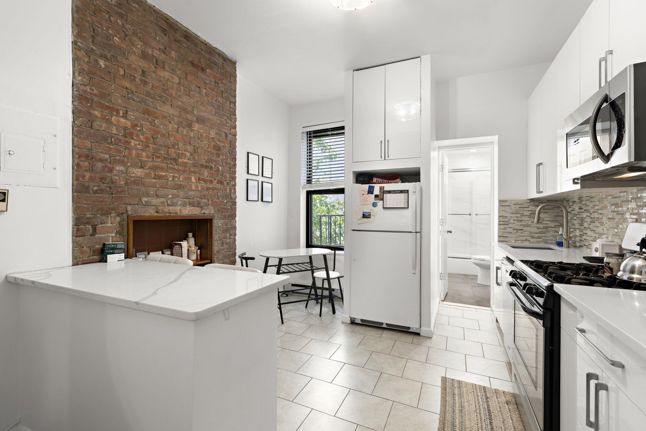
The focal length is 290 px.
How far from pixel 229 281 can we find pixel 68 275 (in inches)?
34.6

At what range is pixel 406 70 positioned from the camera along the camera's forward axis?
3029 mm

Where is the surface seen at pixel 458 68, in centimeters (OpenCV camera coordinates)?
(150, -163, 326)

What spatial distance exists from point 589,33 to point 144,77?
2.94m

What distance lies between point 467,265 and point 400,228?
3314mm

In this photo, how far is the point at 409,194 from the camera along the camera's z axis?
2947 millimetres

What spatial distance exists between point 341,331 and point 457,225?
12.2ft

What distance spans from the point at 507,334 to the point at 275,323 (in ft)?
6.22

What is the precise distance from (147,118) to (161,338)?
6.28 ft

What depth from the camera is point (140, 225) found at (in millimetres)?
2381

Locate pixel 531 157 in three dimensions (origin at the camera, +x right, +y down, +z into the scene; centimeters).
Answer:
(210, -59, 296)

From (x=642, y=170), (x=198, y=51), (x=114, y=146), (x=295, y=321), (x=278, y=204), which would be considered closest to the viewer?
(x=642, y=170)

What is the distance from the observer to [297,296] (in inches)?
168

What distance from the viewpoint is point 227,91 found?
3.16 meters

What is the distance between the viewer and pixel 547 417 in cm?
134

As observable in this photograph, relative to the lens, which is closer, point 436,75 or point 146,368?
point 146,368

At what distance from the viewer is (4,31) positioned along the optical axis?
153 centimetres

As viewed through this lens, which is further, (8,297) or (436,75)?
(436,75)

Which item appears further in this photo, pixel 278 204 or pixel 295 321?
pixel 278 204

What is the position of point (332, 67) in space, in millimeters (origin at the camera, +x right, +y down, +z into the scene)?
(108, -1661, 3305)

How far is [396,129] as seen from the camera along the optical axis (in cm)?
306

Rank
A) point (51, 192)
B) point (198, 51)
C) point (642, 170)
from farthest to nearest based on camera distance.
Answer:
point (198, 51), point (51, 192), point (642, 170)

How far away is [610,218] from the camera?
2.13 meters
